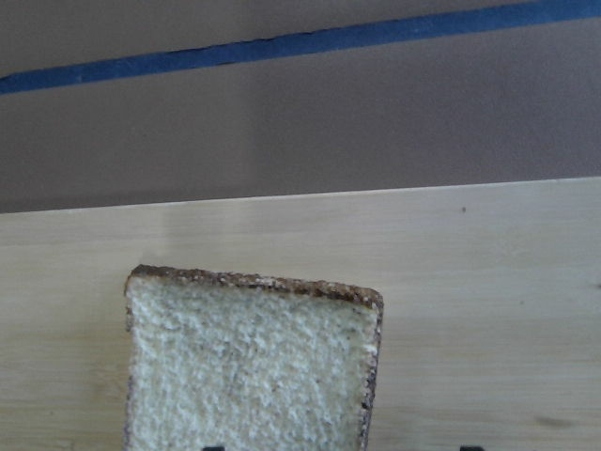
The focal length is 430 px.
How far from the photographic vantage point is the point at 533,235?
177 mm

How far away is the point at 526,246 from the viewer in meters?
0.177

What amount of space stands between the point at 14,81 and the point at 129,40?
0.218 ft

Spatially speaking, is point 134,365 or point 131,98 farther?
point 131,98

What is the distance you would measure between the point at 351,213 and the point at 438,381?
3.10 inches

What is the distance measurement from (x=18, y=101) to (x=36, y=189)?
0.152 ft

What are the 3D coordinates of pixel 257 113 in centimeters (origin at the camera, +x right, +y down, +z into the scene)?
(-2.1, -5.2, 20.5)

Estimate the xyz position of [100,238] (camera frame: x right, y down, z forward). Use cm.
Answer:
(-9.4, 0.7, 20.3)

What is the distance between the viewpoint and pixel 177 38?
210mm

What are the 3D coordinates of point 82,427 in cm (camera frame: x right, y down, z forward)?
(-10.4, 9.6, 20.4)

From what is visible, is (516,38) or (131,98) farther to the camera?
(131,98)

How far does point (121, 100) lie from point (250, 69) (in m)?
0.067

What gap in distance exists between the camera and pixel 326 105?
200 mm

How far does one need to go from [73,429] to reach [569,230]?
0.780 feet

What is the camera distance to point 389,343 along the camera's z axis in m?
0.184

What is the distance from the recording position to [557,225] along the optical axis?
0.576ft

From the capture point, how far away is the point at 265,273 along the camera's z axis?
19.2cm

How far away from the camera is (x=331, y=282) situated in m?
0.188

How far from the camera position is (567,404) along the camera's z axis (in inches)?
6.89

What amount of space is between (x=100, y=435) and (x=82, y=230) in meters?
0.096

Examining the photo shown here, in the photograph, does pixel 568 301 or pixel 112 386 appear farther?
pixel 112 386
